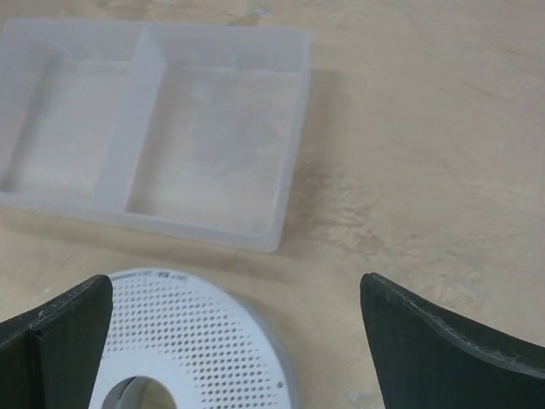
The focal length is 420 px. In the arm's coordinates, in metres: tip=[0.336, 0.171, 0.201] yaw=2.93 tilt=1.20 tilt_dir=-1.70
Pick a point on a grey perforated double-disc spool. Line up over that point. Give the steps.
Grey perforated double-disc spool: at (190, 342)
Spot straight below the gripper: (289, 327)
Error right in the image ≈ -0.057 m
Error up in the image ≈ -0.013 m
Image right, in the arm's axes = (cos(yaw), sin(yaw)) = (cos(2.93), sin(2.93)) = (-0.978, 0.210)
Image up, in the arm's axes = (-sin(yaw), cos(yaw)) = (-0.210, -0.978)
Move = error right × image right + error up × image up = -0.057 × (-0.978, 0.210) + (-0.013) × (-0.210, -0.978) = (0.058, 0.001) m
Target = tip + move = (0.336, 0.171) + (0.058, 0.001) = (0.394, 0.172) m
Distance to move = √(0.058² + 0.001²) = 0.058 m
Lined up before the move (within 0.02 m)? 0.058 ≥ 0.02, so no
